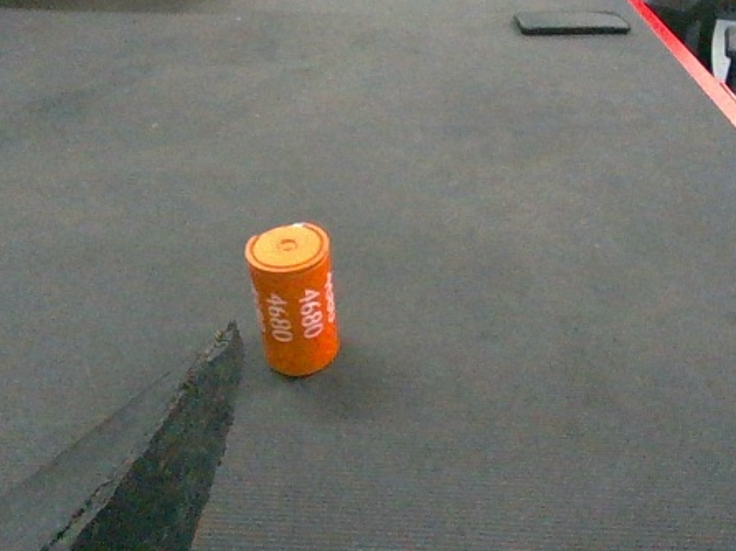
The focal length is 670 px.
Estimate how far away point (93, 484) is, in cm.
6.9
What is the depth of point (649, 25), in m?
1.05
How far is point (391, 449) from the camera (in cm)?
34.3
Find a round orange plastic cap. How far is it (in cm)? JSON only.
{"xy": [294, 248], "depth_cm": 35.8}
